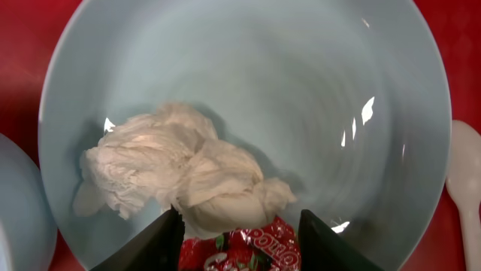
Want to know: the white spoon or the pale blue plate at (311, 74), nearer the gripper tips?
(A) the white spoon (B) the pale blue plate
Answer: (B) the pale blue plate
